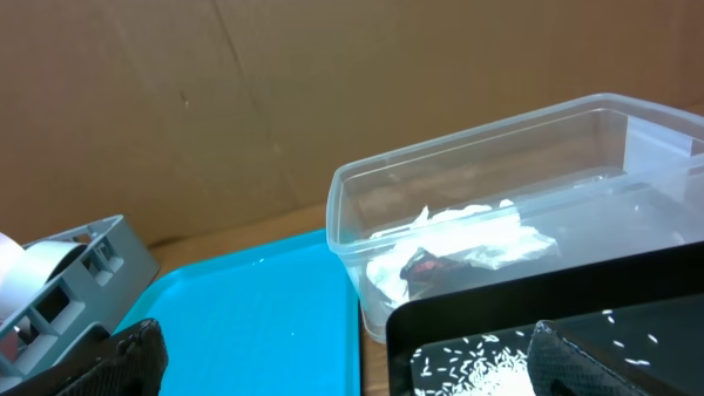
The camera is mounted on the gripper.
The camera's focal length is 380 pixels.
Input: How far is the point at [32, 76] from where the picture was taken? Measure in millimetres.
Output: The depth is 561 mm.
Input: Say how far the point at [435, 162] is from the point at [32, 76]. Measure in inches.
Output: Just about 23.9 in.
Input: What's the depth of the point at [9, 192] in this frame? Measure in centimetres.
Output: About 65.3 cm.
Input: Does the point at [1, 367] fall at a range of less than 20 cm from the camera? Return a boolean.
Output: false
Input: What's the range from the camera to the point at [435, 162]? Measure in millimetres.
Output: 453 mm from the camera.
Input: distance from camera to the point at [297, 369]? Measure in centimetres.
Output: The point at [297, 369] sits about 33.4 cm away.
